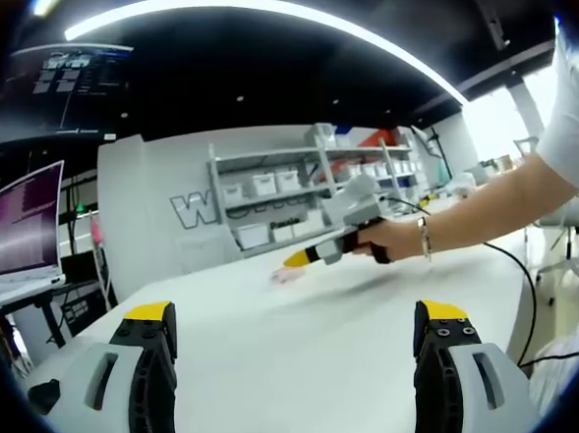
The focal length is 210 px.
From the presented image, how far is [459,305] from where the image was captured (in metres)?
0.148

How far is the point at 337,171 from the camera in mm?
3516

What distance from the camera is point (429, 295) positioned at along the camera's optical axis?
203 millimetres

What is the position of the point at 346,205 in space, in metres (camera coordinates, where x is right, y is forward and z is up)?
(0.092, 0.328, 0.017)

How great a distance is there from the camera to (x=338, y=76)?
2.528m

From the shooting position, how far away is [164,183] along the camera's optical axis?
2490 mm

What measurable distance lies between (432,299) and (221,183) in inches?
112.26

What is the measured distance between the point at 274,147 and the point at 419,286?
133.14 inches

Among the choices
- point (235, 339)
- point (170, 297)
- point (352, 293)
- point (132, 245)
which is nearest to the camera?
point (235, 339)

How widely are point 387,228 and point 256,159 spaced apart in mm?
2553

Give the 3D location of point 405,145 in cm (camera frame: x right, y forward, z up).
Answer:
(274.8, 420.6, 167.5)

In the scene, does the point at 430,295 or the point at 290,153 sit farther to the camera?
the point at 290,153

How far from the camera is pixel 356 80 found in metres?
2.666

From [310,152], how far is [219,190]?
1.481 m

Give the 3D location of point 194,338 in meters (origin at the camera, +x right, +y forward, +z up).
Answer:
(-0.146, 0.255, -0.186)

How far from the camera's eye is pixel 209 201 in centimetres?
278.5

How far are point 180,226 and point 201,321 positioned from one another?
2554 millimetres

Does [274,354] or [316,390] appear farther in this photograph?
[274,354]

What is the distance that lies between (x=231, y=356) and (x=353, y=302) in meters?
0.178

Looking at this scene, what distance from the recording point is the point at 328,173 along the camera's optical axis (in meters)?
2.874

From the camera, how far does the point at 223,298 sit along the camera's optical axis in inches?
17.88

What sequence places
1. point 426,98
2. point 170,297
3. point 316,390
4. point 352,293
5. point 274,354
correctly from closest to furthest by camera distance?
1. point 316,390
2. point 274,354
3. point 352,293
4. point 170,297
5. point 426,98
